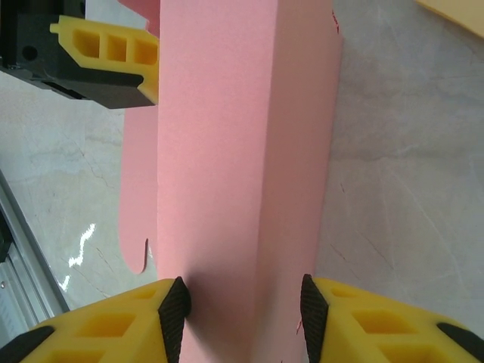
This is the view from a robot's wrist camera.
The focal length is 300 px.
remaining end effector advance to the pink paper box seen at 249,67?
Close to 13 millimetres.
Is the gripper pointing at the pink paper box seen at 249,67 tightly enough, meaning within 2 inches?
no
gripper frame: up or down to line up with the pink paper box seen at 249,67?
Go up.
